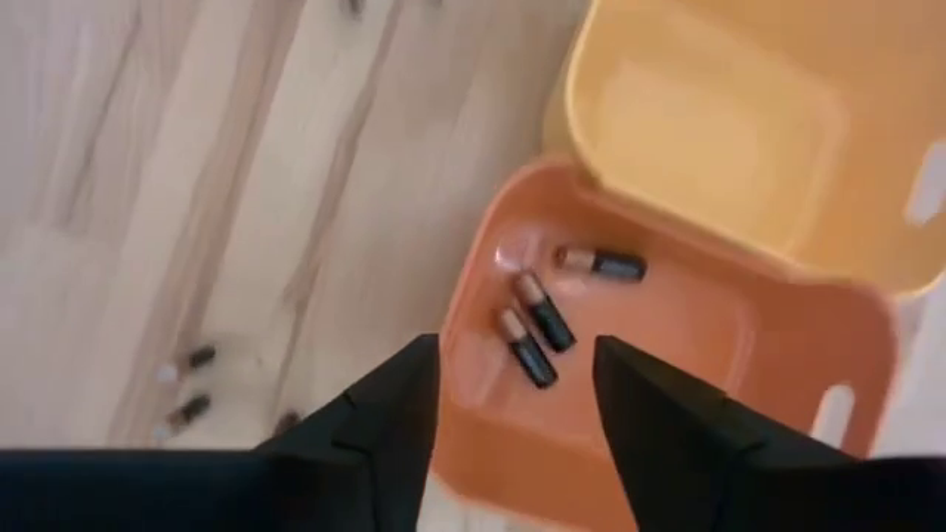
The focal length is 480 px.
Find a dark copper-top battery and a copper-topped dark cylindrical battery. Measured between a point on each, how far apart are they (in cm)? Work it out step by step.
Dark copper-top battery: pixel (589, 260), depth ~ 25.3 cm
Copper-topped dark cylindrical battery: pixel (534, 296), depth ~ 25.3 cm
Difference across the image ~ 3.4 cm
Depth difference = 25.3 - 25.3 = 0.0 cm
Total distance = sqrt(difference across the image**2 + depth difference**2) = sqrt(3.4**2 + 0.0**2) = 3.4 cm
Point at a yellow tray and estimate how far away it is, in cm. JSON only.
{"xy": [747, 111], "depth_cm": 27.9}
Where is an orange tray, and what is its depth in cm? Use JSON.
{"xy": [779, 339], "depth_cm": 26.0}
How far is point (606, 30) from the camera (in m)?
0.262
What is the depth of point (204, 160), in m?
0.233
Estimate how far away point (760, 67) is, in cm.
27.7
